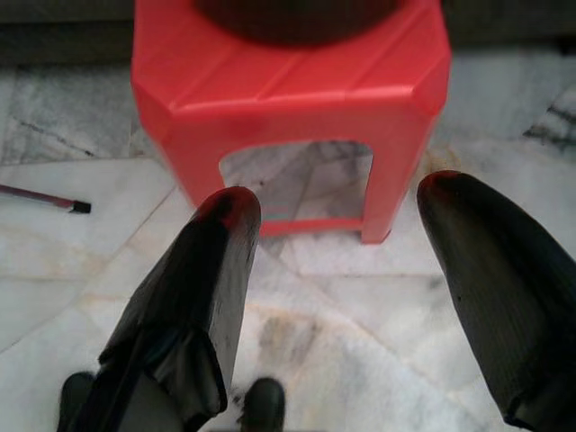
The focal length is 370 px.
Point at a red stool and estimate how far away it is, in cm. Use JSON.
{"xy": [219, 94], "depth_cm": 27.9}
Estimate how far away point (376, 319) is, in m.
0.650
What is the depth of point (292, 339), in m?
0.647
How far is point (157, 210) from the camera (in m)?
0.725
